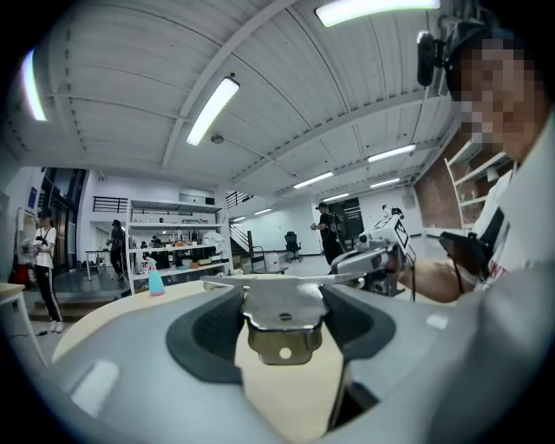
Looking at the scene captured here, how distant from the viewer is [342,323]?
0.070 m

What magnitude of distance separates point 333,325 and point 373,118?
3.032m

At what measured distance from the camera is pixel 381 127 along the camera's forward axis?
1.864 m

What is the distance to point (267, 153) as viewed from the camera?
8.594ft

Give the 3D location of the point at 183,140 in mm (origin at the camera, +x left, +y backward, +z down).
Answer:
(1638, -1736, -1399)

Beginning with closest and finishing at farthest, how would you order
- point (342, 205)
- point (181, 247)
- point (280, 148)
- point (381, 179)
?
point (181, 247) < point (280, 148) < point (381, 179) < point (342, 205)

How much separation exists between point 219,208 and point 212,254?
1040mm

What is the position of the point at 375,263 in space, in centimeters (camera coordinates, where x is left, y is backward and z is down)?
(-16.7, -19.0, 7.1)

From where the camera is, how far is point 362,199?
4841 millimetres

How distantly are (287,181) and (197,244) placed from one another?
10.091ft

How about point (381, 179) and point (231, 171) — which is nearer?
point (231, 171)

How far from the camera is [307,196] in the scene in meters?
4.919

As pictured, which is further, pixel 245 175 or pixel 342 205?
pixel 342 205

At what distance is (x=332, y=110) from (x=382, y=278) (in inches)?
96.35

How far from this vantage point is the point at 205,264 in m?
2.264

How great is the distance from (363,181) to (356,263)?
17.643ft

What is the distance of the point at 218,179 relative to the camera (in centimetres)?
319.1

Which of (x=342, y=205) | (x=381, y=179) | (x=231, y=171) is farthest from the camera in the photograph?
(x=342, y=205)

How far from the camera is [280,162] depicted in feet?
9.726

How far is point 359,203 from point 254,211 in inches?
170.35

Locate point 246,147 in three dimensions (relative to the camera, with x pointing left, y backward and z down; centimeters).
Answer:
(62.2, -229.0, -143.9)

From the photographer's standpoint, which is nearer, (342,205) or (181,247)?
(181,247)

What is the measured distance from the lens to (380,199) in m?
4.542
